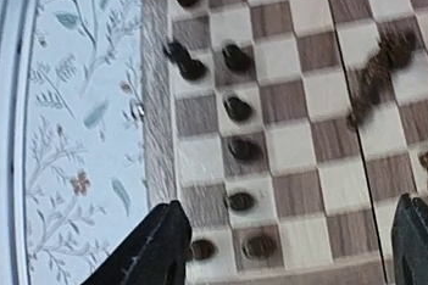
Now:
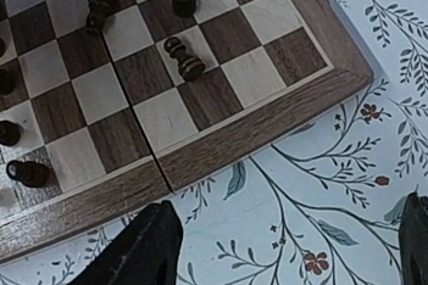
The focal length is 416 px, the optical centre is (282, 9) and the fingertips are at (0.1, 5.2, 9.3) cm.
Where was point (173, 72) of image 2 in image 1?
[420, 182]
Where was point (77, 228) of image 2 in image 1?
out of view
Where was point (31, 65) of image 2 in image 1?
[277, 140]
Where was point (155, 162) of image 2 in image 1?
[381, 263]
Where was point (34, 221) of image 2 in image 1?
out of view
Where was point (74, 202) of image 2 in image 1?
[294, 281]
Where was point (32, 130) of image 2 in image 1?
[268, 206]
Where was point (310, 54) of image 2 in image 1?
out of view
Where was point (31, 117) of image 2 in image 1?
[269, 193]
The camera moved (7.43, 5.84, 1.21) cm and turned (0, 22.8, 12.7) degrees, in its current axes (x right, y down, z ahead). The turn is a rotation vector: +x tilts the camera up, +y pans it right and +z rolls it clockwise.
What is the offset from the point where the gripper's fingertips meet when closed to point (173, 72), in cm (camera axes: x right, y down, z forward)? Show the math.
Match in image 1: (420, 182)
Lens distortion: too large to triangulate
Depth ~ 24.0 cm
Right of the camera ~ -6.5 cm
Down from the camera ~ 3.8 cm
From the fingertips = (right, down, depth) - fingertips = (-6.5, 3.8, 24.0) - (0.1, 5.2, 9.3) = (-6.6, -1.4, 14.7) cm
Between the fingers? no
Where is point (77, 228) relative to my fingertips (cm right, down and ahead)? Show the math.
Match in image 1: out of view, so can't triangulate
Depth ~ 18.8 cm
Right of the camera ~ -11.3 cm
Down from the camera ~ 12.1 cm
From the fingertips = (right, down, depth) - fingertips = (-11.3, 12.1, 18.8) - (0.1, 5.2, 9.3) = (-11.4, 6.9, 9.5) cm
Between the fingers? no
